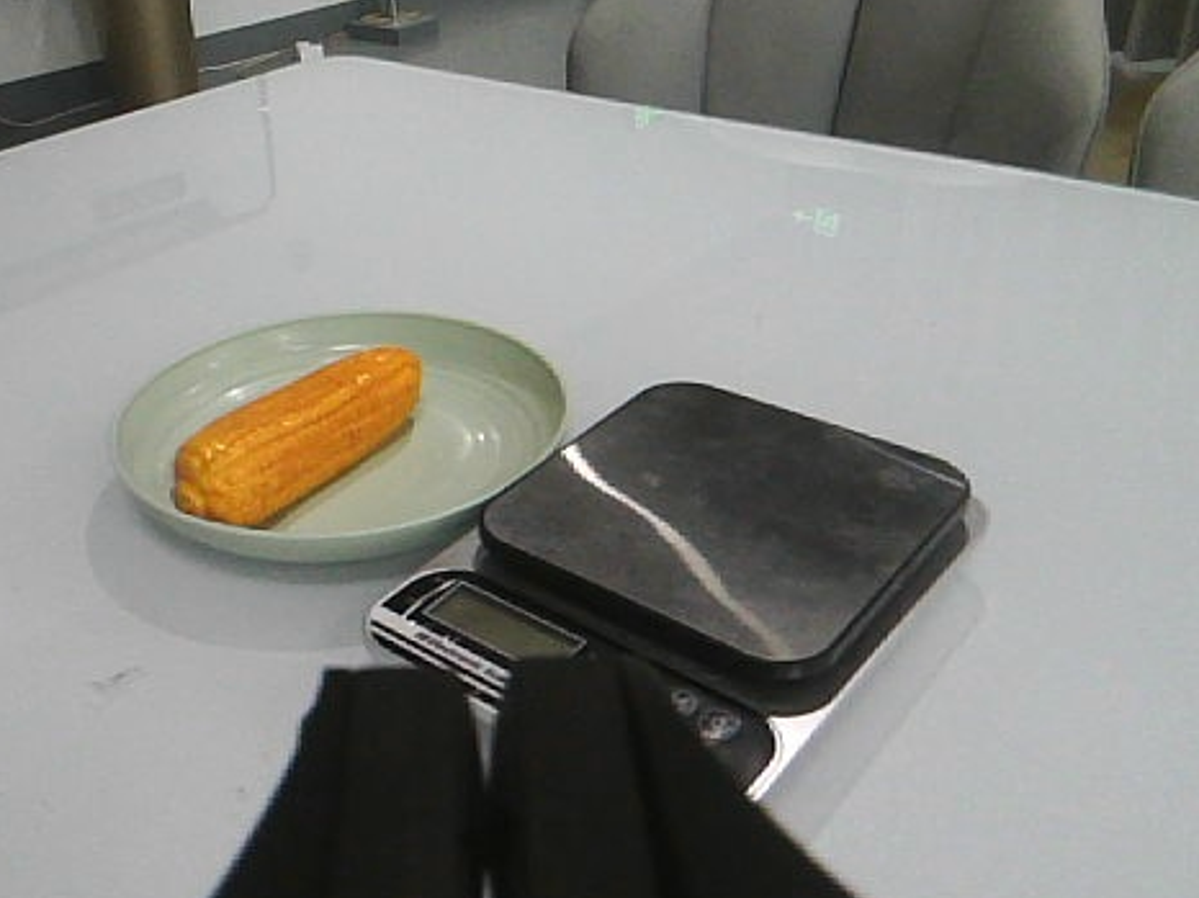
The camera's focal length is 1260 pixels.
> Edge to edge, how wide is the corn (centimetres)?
4.4 centimeters.
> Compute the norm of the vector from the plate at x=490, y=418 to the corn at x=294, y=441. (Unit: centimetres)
10.5 centimeters.
